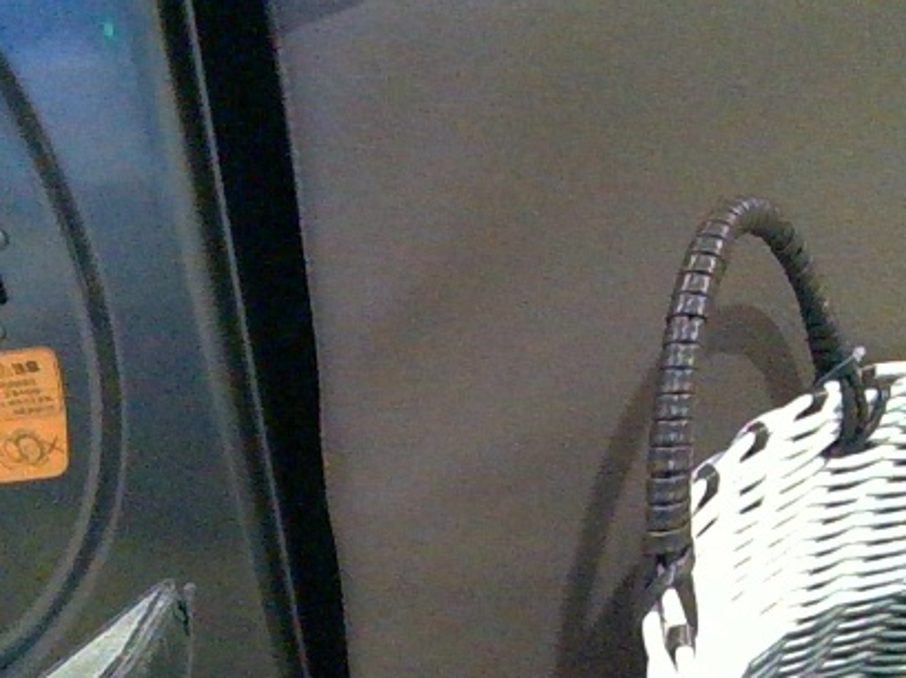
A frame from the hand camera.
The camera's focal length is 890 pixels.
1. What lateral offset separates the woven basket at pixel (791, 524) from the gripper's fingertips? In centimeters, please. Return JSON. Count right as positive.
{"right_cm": 11.9}
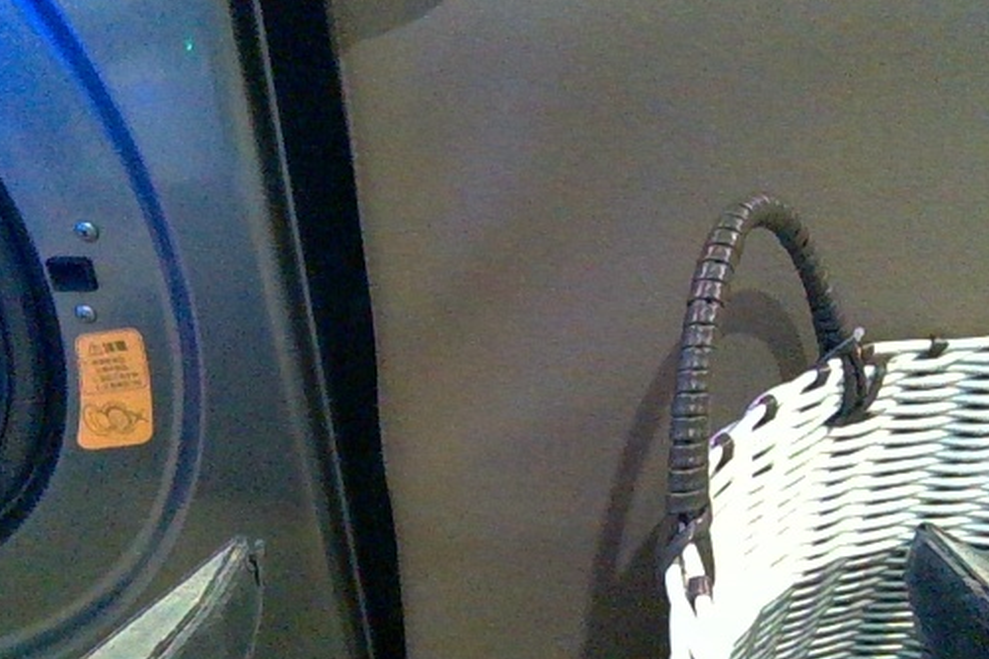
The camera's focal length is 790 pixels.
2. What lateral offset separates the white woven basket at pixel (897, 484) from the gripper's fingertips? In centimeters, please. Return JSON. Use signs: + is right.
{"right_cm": 17.9}
